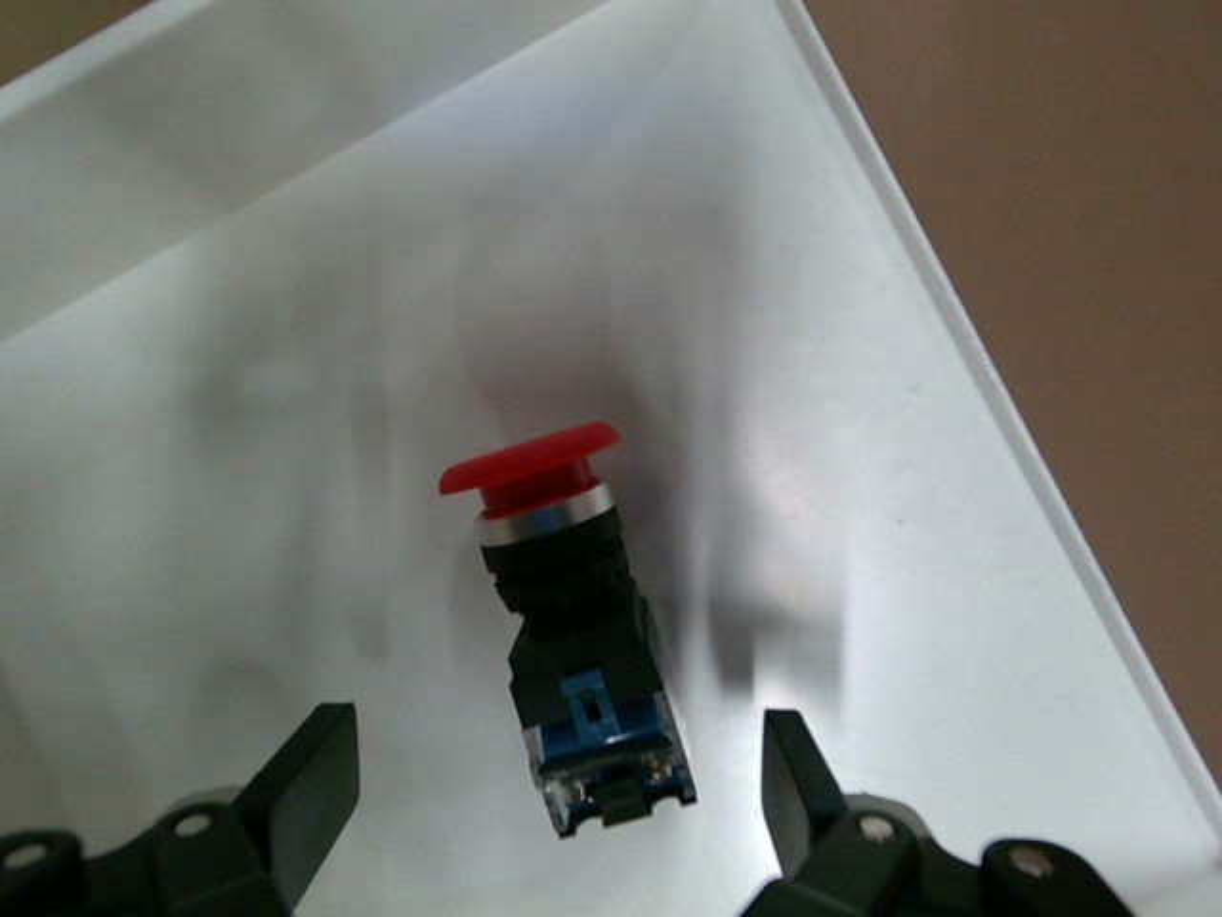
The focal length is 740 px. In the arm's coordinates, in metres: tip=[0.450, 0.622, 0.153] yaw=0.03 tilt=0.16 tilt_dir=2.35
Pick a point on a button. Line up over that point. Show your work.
Button: pixel (566, 621)
Where the gripper would land: (567, 730)
Offset right in the picture ≈ 0.003 m
Offset up in the picture ≈ 0.028 m
Picture right, in the arm's axes = (cos(yaw), sin(yaw)) = (cos(0.03), sin(0.03)) = (1.000, 0.030)
Picture up, in the arm's axes = (-sin(yaw), cos(yaw)) = (-0.030, 1.000)
Move = offset right × picture right + offset up × picture up = 0.003 × (1.000, 0.030) + 0.028 × (-0.030, 1.000) = (0.002, 0.028) m
New position = tip + move = (0.450, 0.622) + (0.002, 0.028) = (0.452, 0.650) m
Distance to move = √(0.002² + 0.028²) = 0.028 m
Lined up before the move (within 0.02 m)? 0.028 ≥ 0.02, so no
